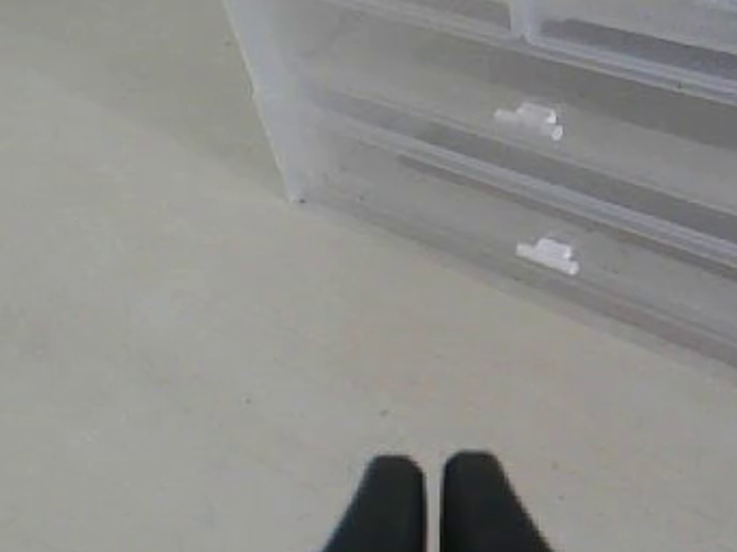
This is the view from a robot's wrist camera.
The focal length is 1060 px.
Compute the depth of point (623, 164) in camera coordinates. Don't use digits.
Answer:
forty-two centimetres
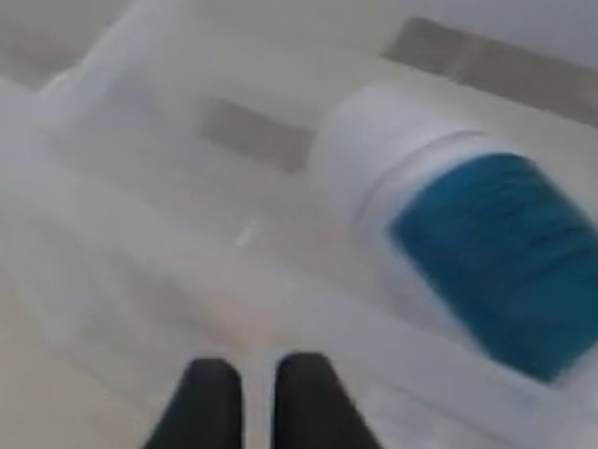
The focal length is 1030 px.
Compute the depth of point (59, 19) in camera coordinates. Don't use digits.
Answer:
twenty-eight centimetres
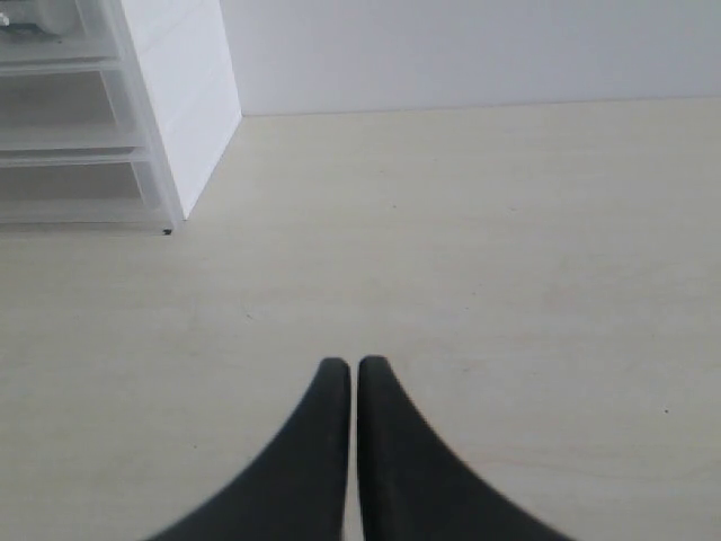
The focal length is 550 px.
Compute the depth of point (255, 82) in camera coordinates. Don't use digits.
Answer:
sixty-six centimetres
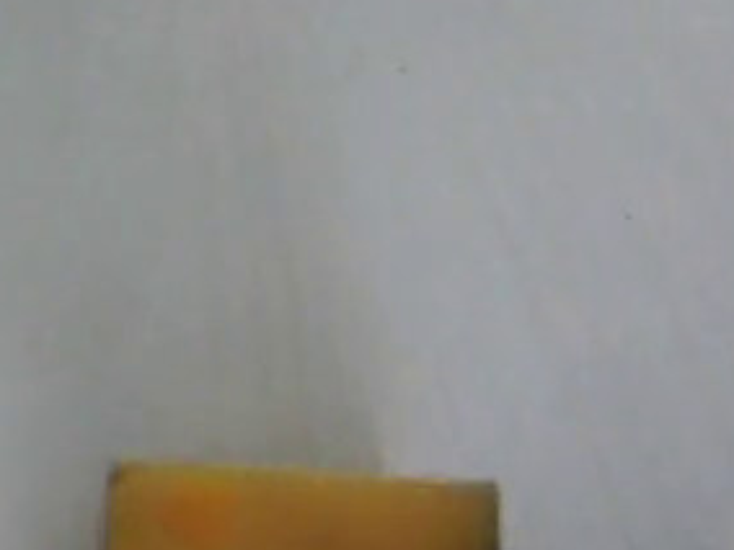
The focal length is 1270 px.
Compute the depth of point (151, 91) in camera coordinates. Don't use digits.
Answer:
eighteen centimetres
